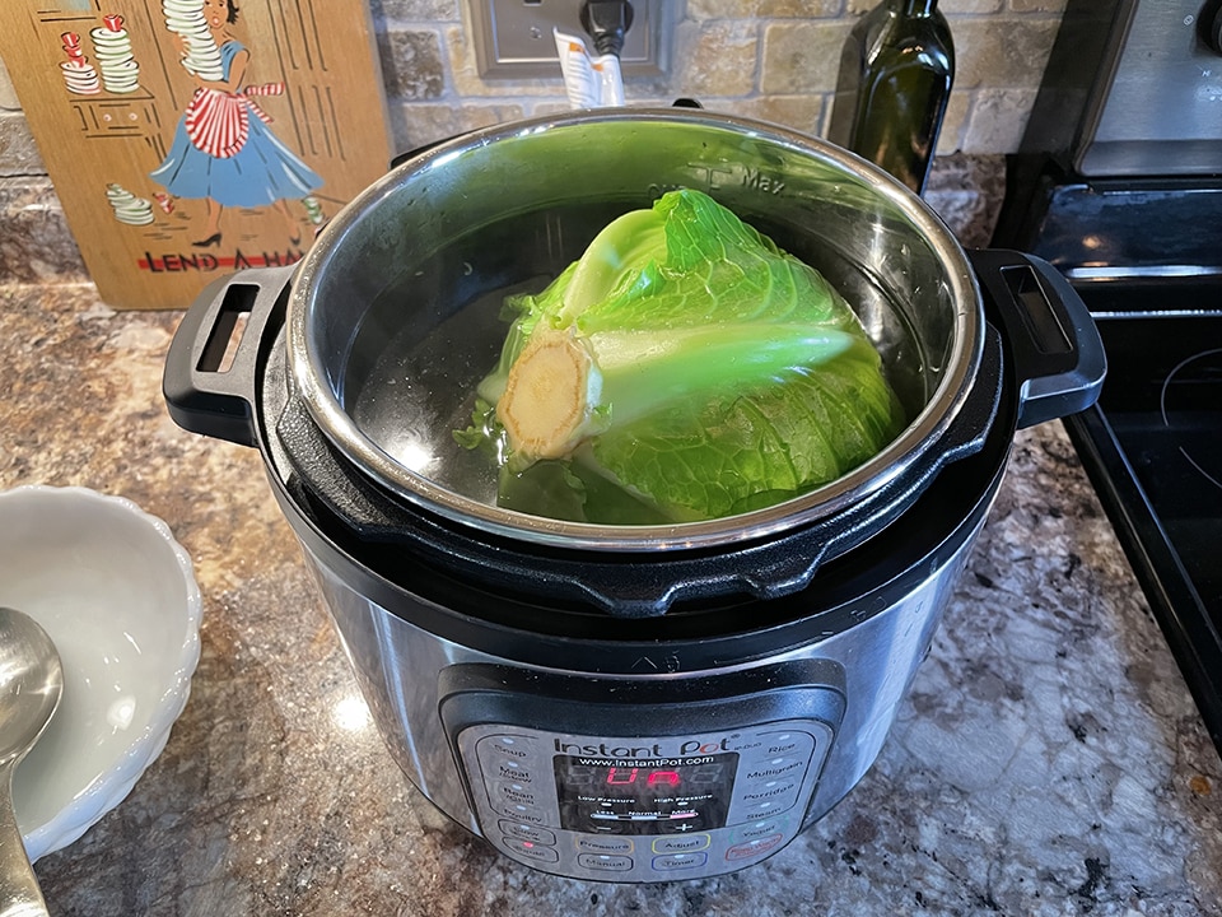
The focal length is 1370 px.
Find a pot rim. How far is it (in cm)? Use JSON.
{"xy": [682, 531], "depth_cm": 40.3}
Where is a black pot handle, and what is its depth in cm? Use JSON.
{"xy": [222, 358], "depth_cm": 51.4}
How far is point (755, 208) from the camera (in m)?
0.587
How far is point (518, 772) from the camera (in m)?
0.464
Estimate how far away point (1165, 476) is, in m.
0.659
